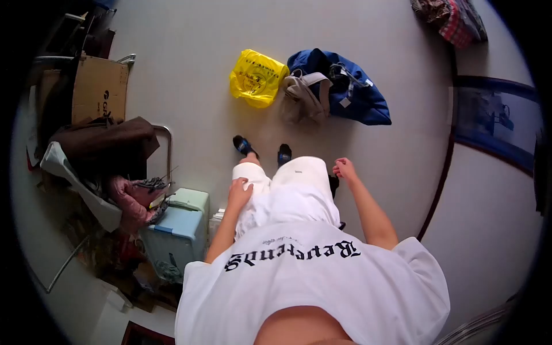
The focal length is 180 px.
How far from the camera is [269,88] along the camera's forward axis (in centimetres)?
118.8

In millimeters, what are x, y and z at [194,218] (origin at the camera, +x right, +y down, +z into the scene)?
(-571, 316, 1063)

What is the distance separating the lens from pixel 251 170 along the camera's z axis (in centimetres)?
83.8

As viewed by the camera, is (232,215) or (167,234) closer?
(232,215)

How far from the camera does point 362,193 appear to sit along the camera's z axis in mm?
511

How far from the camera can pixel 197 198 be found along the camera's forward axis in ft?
4.26

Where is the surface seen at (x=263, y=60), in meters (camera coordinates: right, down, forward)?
(-0.121, -0.837, 1.137)

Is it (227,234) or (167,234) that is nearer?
(227,234)

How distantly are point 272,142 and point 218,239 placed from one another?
3.507ft

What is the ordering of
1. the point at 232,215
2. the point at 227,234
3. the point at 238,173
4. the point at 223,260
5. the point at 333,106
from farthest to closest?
the point at 333,106 > the point at 238,173 > the point at 232,215 > the point at 227,234 > the point at 223,260

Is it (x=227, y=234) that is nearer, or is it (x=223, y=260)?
(x=223, y=260)

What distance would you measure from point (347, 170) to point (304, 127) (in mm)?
783

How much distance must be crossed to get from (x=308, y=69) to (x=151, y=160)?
1307mm

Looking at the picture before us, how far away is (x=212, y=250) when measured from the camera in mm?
455

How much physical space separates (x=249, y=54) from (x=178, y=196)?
3.970 feet

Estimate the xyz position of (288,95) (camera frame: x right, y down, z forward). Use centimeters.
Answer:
(6.9, -59.0, 128.0)

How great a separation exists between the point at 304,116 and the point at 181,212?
3.759 feet

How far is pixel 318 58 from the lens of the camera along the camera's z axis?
3.256 ft

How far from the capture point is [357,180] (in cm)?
58.6

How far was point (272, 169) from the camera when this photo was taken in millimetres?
1503

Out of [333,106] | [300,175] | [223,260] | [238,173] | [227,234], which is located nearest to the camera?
[223,260]

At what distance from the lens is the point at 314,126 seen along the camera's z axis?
51.92 inches

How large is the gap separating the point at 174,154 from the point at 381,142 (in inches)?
91.79
